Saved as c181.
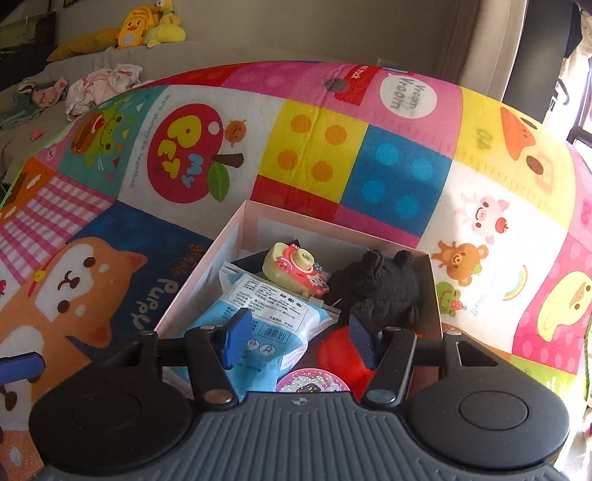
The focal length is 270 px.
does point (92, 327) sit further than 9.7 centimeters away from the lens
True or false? True
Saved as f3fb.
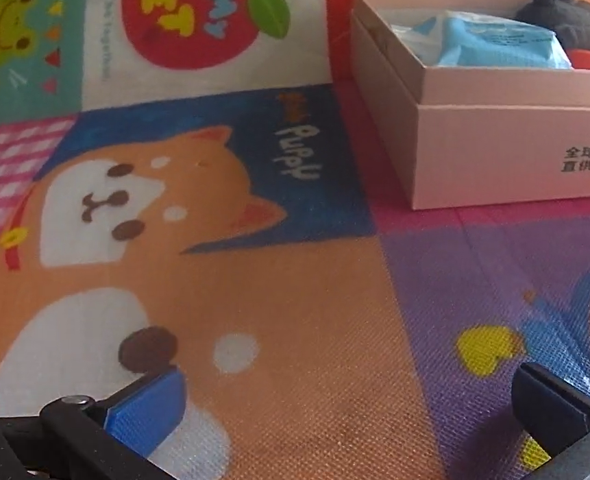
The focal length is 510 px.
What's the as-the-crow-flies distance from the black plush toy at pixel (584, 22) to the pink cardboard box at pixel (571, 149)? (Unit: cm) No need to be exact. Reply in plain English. The distance is about 15 centimeters.
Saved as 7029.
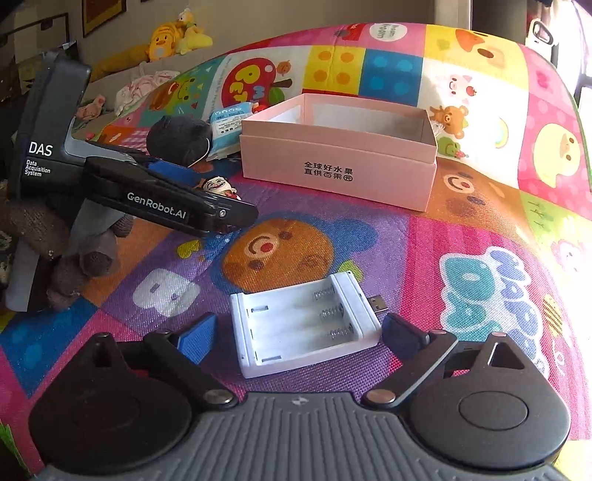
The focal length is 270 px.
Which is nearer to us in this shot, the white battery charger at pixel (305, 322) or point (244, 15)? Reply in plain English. It looks like the white battery charger at pixel (305, 322) is nearer.
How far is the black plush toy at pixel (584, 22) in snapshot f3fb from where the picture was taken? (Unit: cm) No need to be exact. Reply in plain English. Approximately 29 centimeters.
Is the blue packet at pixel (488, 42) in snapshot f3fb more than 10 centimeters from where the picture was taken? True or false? True
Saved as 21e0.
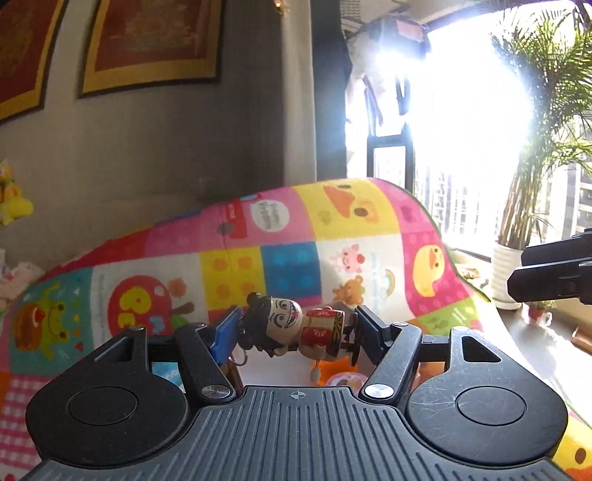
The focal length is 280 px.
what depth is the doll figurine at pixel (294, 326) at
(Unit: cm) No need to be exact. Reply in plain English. Approximately 13 centimeters.
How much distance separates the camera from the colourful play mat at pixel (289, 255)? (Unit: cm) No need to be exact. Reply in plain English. Estimated at 48 centimeters.
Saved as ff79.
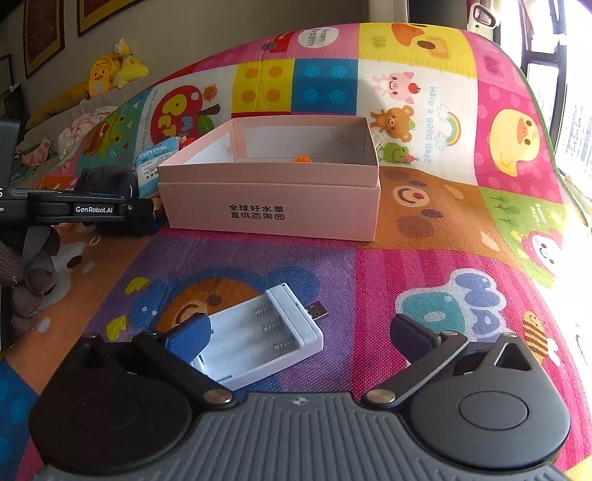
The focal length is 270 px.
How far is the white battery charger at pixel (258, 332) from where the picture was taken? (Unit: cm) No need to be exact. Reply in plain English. Somewhere near 15 centimeters.
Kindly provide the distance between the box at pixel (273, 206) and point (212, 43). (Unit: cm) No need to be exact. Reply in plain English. Approximately 129 centimeters.
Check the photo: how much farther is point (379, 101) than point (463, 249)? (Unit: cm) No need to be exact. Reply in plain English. Something like 15 centimeters.
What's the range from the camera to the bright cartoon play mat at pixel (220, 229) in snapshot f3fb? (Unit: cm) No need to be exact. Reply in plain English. Maybe 23 centimeters.
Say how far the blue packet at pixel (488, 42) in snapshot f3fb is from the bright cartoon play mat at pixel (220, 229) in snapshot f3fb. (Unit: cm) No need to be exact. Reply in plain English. Approximately 15 centimeters.
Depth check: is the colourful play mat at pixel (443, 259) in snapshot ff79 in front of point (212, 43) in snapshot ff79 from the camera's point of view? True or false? True
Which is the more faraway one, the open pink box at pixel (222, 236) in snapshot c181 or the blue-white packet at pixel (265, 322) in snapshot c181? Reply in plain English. That would be the open pink box.
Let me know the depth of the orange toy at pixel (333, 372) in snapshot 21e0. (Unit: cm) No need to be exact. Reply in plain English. Estimated at 33 centimeters.
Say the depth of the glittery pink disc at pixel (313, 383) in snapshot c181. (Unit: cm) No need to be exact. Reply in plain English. It's 17 centimeters away.
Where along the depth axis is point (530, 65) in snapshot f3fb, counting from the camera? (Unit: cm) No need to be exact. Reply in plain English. Looks like 20 centimeters.
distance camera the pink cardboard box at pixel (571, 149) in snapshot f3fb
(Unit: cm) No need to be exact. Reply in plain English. Close to 21 centimeters.
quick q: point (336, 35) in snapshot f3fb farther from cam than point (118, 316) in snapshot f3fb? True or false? True
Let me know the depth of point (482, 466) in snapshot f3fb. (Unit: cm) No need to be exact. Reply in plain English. I'd say 13 centimeters.
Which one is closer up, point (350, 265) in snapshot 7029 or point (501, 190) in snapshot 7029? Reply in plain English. Going with point (350, 265) in snapshot 7029.
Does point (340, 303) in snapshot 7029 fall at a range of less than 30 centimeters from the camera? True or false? True
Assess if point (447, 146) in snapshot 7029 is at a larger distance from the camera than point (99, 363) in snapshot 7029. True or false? True
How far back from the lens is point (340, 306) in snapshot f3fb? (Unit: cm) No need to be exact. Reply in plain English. Its depth is about 19 centimeters.
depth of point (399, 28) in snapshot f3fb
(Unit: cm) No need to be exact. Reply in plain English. 35 centimeters.
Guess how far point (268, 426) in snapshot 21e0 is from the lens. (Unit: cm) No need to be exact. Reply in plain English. Maybe 5 centimeters.
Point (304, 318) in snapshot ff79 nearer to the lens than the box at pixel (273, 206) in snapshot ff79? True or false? True
